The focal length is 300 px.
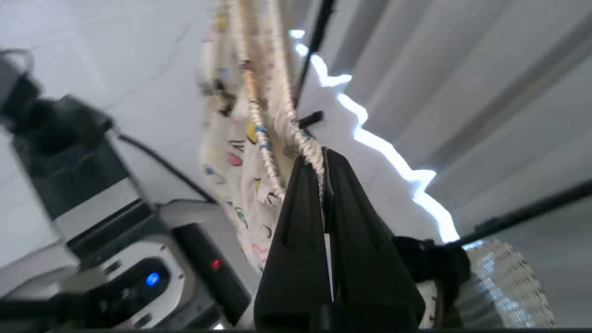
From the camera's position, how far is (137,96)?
4.162 feet

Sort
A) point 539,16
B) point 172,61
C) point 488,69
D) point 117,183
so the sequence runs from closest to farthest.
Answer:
1. point 117,183
2. point 539,16
3. point 488,69
4. point 172,61

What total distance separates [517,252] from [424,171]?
54.7cm

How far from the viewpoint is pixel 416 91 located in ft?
3.707

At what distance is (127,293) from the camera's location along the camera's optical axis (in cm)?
48.8

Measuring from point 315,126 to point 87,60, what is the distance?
1056 mm

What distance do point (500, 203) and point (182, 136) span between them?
47.66 inches

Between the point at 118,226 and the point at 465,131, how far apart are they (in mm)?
1078

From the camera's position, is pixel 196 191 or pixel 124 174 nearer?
pixel 124 174

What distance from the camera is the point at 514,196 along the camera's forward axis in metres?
0.975

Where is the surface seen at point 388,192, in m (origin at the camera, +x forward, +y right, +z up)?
(1.282, 0.403, -0.116)

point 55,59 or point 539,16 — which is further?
point 55,59

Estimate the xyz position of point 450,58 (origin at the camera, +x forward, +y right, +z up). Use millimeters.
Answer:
(982, 519, 353)

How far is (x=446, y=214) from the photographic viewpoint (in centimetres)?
122.4

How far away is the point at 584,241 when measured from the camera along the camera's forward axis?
872 millimetres

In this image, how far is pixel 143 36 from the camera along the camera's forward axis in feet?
4.702

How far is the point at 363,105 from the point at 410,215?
20.93 inches

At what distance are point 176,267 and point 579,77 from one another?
1.026 meters

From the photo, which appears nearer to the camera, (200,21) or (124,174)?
(124,174)

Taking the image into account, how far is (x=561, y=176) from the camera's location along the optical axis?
84.6 centimetres

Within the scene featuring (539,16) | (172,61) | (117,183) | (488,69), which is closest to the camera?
(117,183)

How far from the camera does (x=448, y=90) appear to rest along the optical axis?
1030 millimetres

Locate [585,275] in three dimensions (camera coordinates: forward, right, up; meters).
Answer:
(0.894, 0.882, -0.333)
